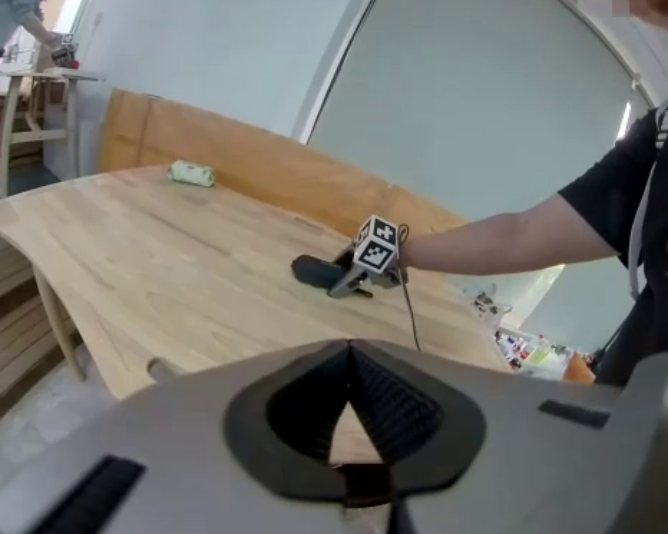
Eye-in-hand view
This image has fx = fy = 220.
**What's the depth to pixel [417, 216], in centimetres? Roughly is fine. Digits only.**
80

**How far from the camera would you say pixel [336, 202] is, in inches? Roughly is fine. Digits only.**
32

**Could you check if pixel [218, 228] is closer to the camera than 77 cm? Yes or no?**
Yes

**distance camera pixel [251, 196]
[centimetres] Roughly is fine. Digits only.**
82

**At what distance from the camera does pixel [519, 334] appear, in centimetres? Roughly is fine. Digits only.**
122

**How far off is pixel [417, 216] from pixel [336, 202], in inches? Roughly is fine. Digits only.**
13

